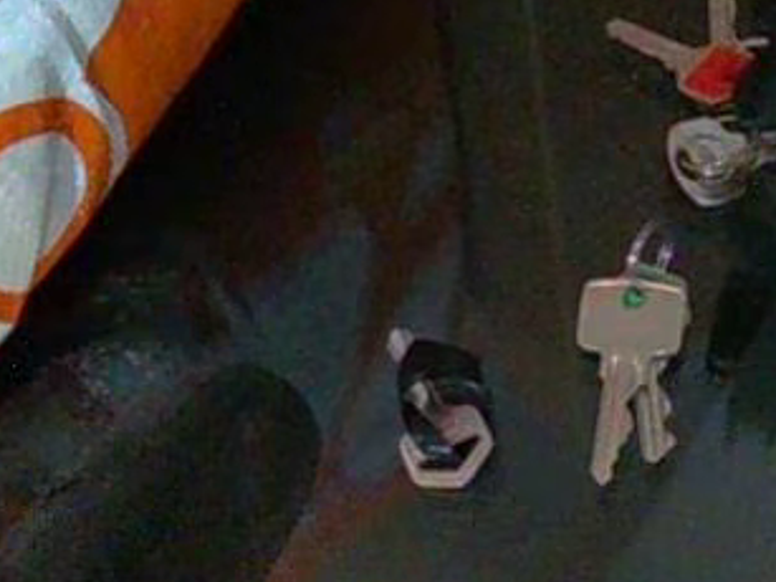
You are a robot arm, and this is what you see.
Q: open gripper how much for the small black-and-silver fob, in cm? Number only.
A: 2.2
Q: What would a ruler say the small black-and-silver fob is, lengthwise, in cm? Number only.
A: 3.9
